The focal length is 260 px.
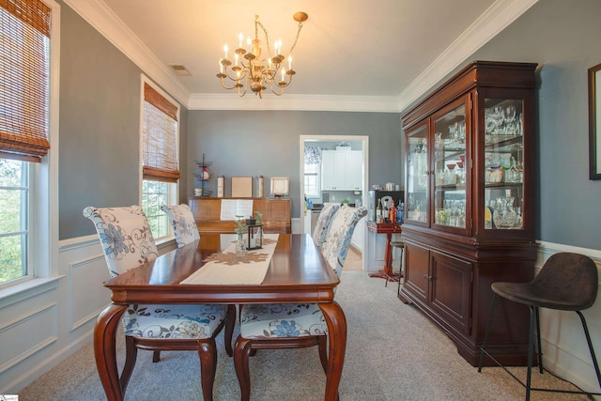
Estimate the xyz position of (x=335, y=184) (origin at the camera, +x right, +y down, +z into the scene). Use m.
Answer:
(0.87, -0.39, 6.40)

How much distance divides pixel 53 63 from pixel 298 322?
2.32m

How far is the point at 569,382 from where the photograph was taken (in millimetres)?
1563

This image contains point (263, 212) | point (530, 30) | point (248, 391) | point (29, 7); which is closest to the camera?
point (248, 391)

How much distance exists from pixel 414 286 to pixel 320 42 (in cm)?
262

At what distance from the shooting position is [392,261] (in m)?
3.98

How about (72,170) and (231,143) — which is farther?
(231,143)

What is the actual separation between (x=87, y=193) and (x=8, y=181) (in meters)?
0.49

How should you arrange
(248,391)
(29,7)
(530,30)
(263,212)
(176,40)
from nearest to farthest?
(248,391)
(29,7)
(530,30)
(176,40)
(263,212)

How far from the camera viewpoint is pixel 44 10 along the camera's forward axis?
171 centimetres

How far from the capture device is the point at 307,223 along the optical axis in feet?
20.3

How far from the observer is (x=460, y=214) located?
2014 mm

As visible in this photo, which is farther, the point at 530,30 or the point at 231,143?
the point at 231,143

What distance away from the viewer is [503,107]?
6.12ft

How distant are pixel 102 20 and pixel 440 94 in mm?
2919

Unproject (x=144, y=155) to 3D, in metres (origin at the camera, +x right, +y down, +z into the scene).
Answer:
(-1.75, -0.50, 2.90)

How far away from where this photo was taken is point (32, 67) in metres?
1.64

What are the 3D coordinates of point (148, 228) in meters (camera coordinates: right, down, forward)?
(-1.04, 0.19, 1.77)

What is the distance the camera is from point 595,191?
149 centimetres

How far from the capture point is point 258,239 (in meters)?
2.10

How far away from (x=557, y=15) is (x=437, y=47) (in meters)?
1.11

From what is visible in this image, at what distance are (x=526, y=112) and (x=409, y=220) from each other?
4.38ft
